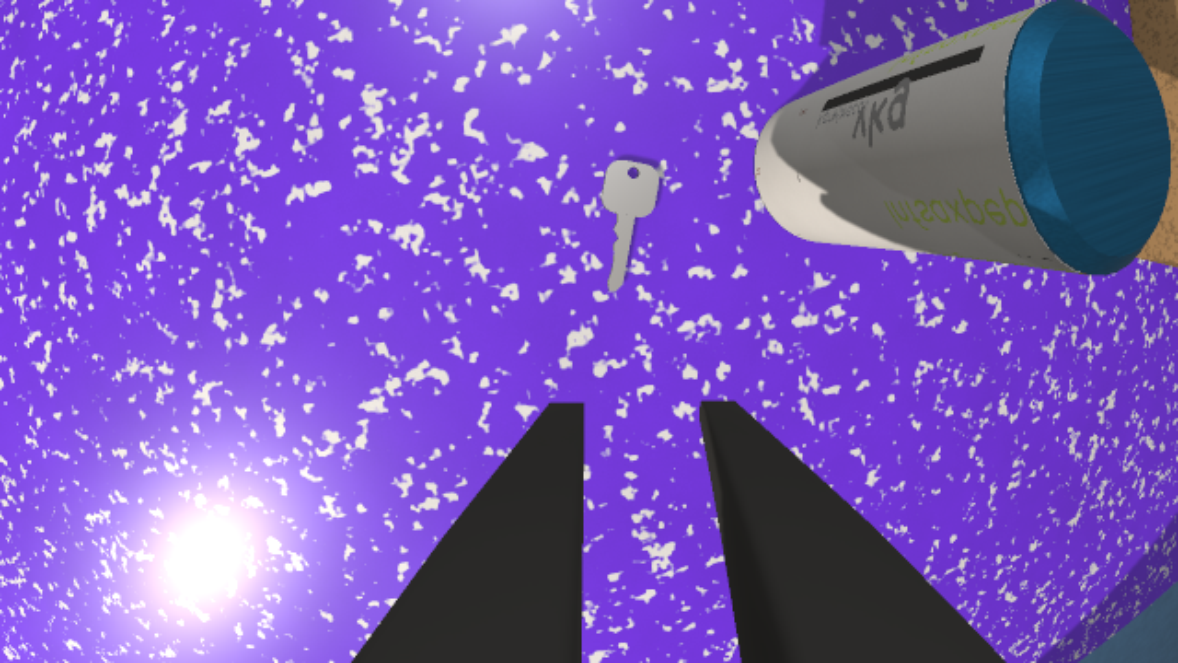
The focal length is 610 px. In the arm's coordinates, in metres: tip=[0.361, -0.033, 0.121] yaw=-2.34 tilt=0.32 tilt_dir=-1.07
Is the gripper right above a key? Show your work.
Key: at (626, 209)
Where the gripper would land: (590, 320)
Offset right in the picture: about 0.012 m
Offset up in the picture: about 0.038 m
Picture right, in the arm's axes = (cos(yaw), sin(yaw)) = (cos(-2.34), sin(-2.34)) = (-0.696, -0.718)
Picture up, in the arm's axes = (-sin(yaw), cos(yaw)) = (0.718, -0.696)
Move = offset right * picture right + offset up * picture up = 0.012 * (-0.696, -0.718) + 0.038 * (0.718, -0.696) = (0.019, -0.035) m
Target = tip + move = (0.361, -0.033) + (0.019, -0.035) = (0.380, -0.068) m
Length of the move = sqrt(0.019^2 + (-0.035)^2) = 0.040 m
Lined up (within 0.02 m)? 0.040 >= 0.02, so no
